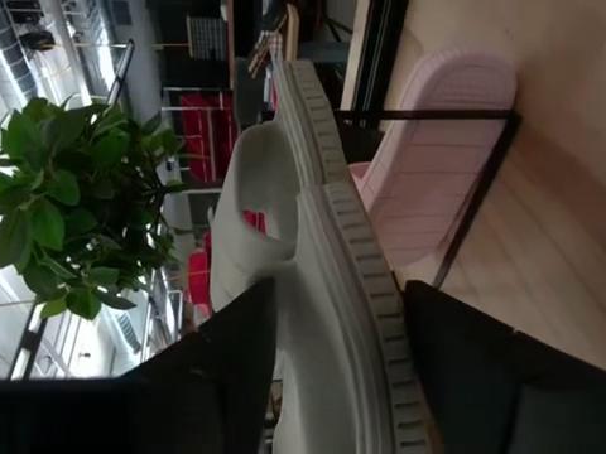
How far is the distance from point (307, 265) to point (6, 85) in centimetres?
445.0

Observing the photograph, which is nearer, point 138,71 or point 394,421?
point 394,421

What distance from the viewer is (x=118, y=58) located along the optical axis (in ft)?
14.981

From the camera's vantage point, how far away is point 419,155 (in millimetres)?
305

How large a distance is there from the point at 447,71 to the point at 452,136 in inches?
1.89

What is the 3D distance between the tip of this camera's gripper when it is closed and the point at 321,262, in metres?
0.012

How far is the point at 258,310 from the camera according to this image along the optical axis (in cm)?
8.4

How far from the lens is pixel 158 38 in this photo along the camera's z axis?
14.388 feet

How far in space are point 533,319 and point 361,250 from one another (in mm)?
229

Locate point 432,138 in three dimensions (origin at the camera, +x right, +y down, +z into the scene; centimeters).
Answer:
(9.4, -6.4, 29.5)

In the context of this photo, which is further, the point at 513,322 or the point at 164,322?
the point at 164,322

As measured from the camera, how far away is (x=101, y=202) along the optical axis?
0.348 m

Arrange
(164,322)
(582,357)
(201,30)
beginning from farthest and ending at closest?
(164,322) > (201,30) > (582,357)

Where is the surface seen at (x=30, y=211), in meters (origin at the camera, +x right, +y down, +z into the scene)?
(-0.212, -0.012, 0.318)

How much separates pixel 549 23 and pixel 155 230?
1.180 ft

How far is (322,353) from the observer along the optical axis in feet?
0.370

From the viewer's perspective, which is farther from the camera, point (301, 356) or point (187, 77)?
point (187, 77)

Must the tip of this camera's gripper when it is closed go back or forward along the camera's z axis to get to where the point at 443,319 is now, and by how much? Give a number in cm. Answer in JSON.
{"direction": "back", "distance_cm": 2.8}

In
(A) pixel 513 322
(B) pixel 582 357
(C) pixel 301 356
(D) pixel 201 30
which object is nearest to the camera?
(C) pixel 301 356

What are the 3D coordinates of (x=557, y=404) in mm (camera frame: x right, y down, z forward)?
(32, 23, 51)

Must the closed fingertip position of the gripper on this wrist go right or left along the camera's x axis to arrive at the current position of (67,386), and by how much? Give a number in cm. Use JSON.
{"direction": "left", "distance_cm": 3.2}

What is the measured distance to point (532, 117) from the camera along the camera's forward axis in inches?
10.88

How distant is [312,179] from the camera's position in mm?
127

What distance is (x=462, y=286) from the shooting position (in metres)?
0.365

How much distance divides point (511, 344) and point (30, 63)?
15.619ft

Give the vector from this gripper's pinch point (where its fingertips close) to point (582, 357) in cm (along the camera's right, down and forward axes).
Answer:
(15.5, 5.8, 12.9)

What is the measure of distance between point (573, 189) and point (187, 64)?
185.70 inches
